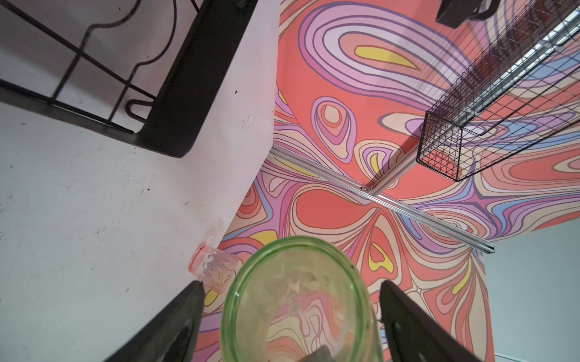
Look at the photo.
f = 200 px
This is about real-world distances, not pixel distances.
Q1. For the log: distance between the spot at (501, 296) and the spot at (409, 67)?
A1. 876 mm

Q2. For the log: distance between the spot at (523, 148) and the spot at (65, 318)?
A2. 869 mm

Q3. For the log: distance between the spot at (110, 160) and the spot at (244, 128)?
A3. 303 mm

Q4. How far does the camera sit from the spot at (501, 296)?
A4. 749 mm

